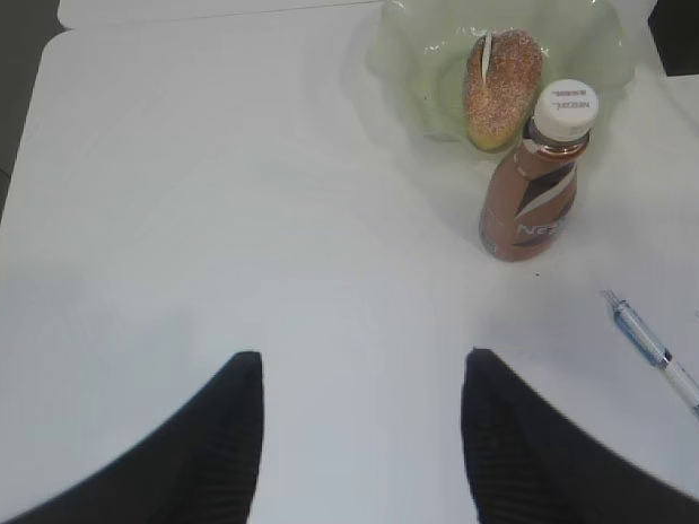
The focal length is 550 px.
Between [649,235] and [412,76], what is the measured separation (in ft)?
0.800

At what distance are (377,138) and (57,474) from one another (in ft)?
1.189

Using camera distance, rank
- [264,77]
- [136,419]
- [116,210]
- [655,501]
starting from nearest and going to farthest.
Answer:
[655,501]
[136,419]
[116,210]
[264,77]

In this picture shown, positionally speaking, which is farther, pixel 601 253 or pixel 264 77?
pixel 264 77

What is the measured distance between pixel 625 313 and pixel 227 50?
43.5 cm

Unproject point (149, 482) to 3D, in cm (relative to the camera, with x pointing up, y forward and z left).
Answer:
(-2.8, 7.2, 2.5)

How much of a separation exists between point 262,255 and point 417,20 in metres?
0.260

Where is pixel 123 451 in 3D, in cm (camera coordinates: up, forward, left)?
(-13.4, 40.4, 16.1)

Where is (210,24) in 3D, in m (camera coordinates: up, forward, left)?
(0.246, 0.572, 0.144)

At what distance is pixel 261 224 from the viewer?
1.544 ft

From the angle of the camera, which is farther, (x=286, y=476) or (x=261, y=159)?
(x=261, y=159)

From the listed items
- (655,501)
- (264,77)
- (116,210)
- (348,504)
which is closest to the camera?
(655,501)

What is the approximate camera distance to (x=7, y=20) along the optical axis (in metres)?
1.052

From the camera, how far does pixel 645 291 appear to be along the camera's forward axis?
16.58 inches

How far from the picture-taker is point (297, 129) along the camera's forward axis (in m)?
0.508

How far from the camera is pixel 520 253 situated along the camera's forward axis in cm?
41.8

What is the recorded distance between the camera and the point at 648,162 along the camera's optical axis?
0.466 metres

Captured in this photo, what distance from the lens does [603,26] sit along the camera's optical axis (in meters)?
0.472

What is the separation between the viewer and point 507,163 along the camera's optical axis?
36.0 cm

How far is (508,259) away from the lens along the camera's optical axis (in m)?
0.430

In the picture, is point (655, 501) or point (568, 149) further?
point (568, 149)

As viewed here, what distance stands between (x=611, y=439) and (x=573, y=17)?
356mm

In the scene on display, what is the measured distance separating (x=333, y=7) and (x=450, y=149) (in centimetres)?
21.2
